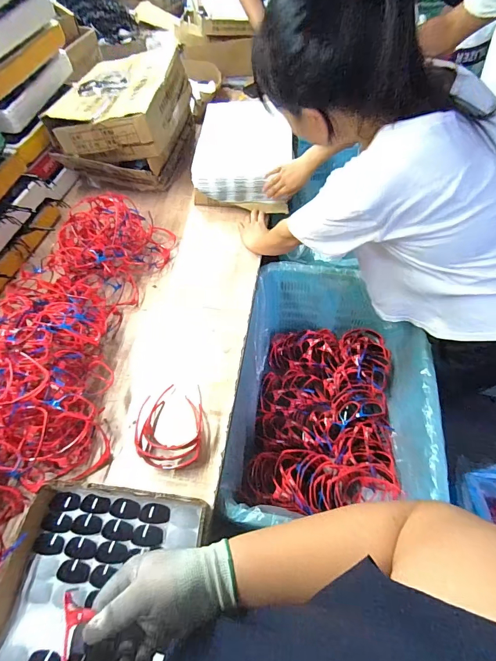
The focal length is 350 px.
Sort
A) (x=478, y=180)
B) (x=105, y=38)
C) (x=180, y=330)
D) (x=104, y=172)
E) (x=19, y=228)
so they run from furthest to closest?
(x=105, y=38) → (x=104, y=172) → (x=19, y=228) → (x=180, y=330) → (x=478, y=180)

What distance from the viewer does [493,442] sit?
1038 millimetres

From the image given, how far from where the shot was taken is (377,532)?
0.333 meters

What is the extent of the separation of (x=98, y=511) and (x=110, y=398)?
22.9 cm

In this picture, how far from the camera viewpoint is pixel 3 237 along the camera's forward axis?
3.100 ft

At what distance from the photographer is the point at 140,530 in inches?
25.14

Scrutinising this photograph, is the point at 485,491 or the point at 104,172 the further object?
the point at 104,172

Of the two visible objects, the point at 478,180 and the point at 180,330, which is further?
the point at 180,330

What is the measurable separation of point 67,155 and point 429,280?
1105 mm

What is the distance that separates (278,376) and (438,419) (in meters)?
0.472

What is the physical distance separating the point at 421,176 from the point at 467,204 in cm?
8.4

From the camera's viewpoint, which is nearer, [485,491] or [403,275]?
[403,275]

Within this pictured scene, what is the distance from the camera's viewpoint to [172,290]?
3.164 ft

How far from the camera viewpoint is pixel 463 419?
104.8 cm

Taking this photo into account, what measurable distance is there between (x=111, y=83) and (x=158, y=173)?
0.302 metres

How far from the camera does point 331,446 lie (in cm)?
97.0

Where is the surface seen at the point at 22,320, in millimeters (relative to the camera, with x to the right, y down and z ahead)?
(-479, -20, 751)

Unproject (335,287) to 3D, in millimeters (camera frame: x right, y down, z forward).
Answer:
(262, -130, 1060)

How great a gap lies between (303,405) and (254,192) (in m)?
0.659

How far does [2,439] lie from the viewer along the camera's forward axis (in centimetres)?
65.6

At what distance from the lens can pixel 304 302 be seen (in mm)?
1135

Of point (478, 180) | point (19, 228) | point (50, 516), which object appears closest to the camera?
point (478, 180)

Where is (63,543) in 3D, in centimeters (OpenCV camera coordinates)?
(-33.5, 38.6, 64.1)
